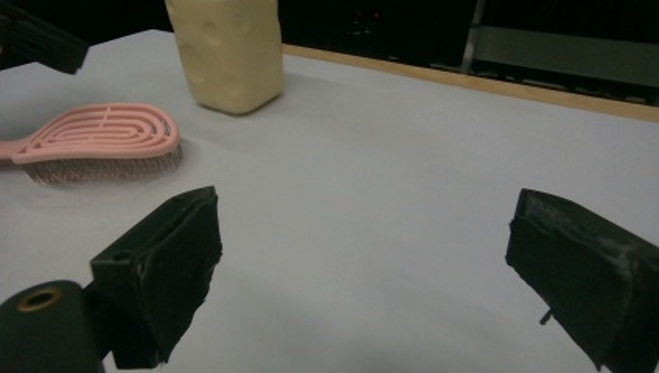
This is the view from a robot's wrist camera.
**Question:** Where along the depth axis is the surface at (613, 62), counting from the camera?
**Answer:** approx. 1310 millimeters

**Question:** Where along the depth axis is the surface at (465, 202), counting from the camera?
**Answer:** approx. 238 millimeters

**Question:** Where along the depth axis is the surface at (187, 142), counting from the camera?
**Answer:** approx. 309 millimeters

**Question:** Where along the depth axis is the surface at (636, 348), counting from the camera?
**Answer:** approx. 59 millimeters

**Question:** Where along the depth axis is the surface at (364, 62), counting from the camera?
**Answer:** approx. 519 millimeters

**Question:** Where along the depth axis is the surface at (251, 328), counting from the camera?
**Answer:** approx. 169 millimeters

